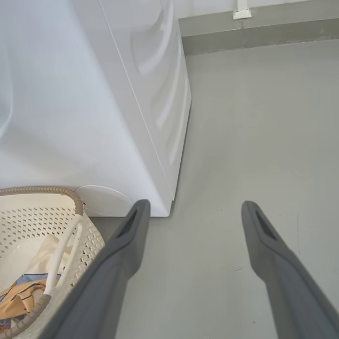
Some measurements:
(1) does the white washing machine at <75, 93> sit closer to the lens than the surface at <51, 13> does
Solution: No.
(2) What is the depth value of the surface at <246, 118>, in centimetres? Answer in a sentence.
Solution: The range from the camera to the surface at <246, 118> is 55.2 cm.
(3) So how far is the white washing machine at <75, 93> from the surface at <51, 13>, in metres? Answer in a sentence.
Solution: Taking depth into account, the white washing machine at <75, 93> and the surface at <51, 13> are 0.072 m apart.
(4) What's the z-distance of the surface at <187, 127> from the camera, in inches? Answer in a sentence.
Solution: The camera sees the surface at <187, 127> at a depth of 23.1 in.
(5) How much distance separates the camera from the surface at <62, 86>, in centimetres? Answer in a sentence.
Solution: Looking through the camera, the surface at <62, 86> is about 23.3 cm away.
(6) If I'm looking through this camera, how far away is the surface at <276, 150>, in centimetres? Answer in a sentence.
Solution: The surface at <276, 150> sits 46.7 cm from the camera.
